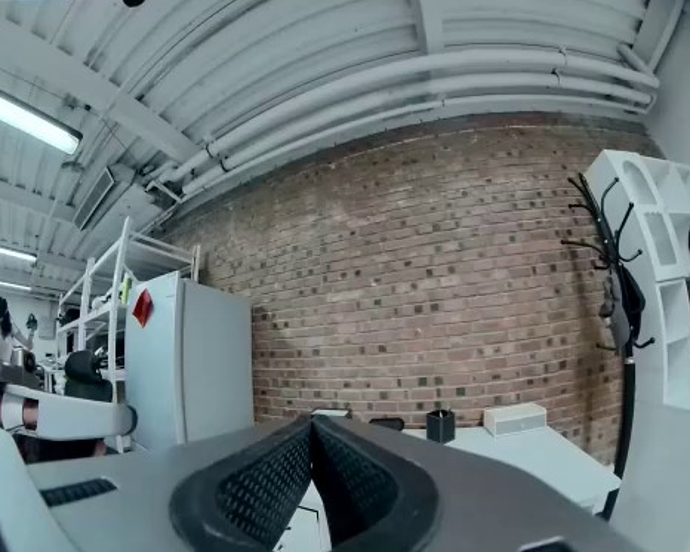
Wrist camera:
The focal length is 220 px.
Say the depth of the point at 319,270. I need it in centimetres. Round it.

130 cm

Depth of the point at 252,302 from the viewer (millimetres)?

1372 mm

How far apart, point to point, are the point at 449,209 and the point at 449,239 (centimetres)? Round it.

18 cm

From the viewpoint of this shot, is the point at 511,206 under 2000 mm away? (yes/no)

yes

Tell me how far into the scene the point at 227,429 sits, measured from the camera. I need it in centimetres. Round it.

87 cm

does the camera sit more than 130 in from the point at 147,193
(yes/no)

no

